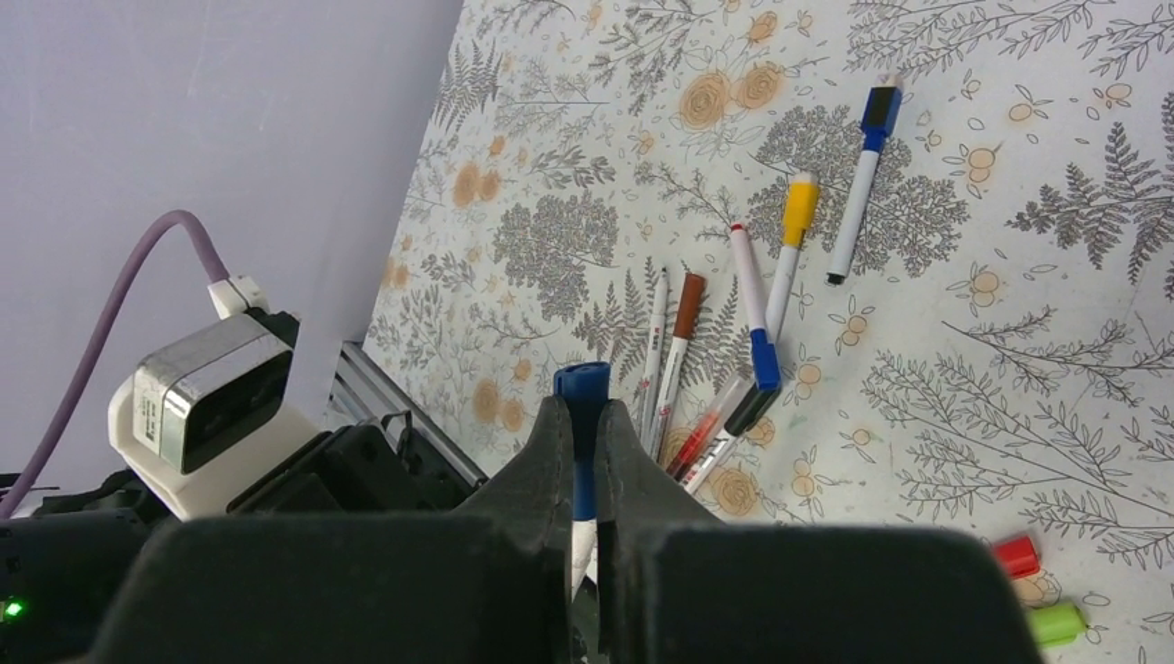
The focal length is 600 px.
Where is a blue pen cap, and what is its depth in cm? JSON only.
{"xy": [764, 358], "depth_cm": 32.5}
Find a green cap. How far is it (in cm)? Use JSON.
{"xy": [1058, 625], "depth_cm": 23.6}
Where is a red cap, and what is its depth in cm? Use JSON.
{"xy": [1016, 554], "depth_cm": 24.8}
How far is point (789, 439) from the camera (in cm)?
33.3
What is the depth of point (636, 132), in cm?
44.1
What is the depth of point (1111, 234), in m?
0.25
